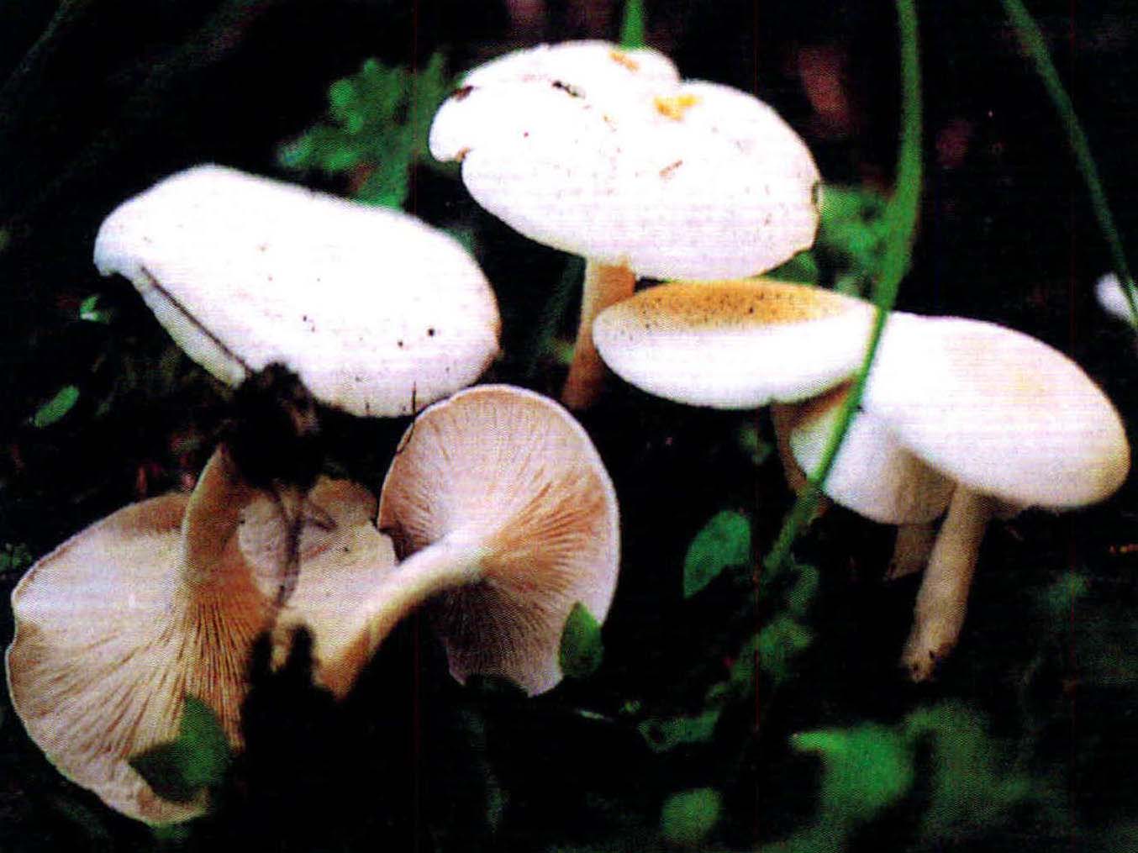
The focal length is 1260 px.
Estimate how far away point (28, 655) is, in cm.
18.0
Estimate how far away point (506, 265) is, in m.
0.237
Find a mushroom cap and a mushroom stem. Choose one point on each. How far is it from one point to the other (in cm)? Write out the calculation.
Mushroom cap: pixel (306, 288), depth: about 17.7 cm
Mushroom stem: pixel (947, 583), depth: about 19.3 cm
Gap across the image: about 10.4 cm
Depth gap = 19.3 - 17.7 = 1.6 cm
Distance = sqrt(gap across the image^2 + depth gap^2) = sqrt(10.4^2 + 1.6^2) = 10.5 cm
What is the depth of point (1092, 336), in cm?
22.2
